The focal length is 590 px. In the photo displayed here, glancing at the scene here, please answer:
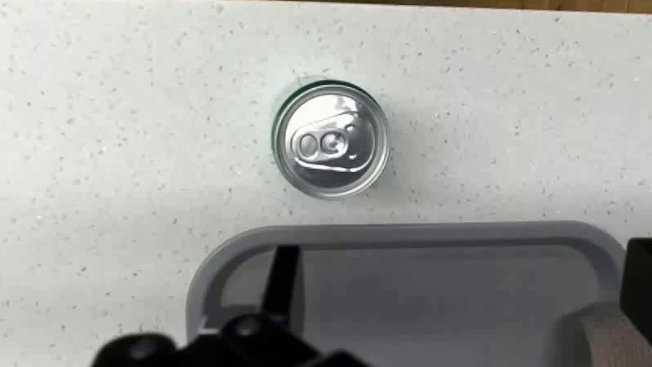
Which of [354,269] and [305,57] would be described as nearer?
[305,57]

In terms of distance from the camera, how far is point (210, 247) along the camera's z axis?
38.6cm

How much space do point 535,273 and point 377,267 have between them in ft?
0.366

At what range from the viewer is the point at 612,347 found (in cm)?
37.2

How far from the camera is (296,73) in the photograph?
14.53 inches

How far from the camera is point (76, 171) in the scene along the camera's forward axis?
1.214 ft

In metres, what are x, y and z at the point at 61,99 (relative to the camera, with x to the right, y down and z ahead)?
(-0.156, -0.049, 0.361)

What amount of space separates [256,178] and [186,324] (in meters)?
0.109

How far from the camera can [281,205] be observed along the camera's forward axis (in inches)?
15.14

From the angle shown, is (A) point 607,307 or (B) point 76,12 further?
(A) point 607,307

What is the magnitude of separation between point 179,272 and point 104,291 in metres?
0.048

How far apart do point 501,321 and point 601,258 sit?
81 millimetres

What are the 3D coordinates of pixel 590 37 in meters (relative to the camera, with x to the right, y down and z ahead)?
(0.171, -0.094, 0.380)

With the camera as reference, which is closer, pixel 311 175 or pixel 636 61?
pixel 311 175

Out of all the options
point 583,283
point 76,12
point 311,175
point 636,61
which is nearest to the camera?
point 311,175

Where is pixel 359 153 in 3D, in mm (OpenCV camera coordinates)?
(16, -14, 279)

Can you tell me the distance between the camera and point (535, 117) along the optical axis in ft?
1.270

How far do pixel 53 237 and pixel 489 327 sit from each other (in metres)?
0.294

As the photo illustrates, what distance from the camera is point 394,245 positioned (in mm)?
389

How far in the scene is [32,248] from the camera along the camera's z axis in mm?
377

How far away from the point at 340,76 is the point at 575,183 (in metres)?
0.176

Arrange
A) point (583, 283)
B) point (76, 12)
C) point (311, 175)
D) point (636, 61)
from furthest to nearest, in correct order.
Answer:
point (583, 283)
point (636, 61)
point (76, 12)
point (311, 175)

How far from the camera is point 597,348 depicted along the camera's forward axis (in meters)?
0.371
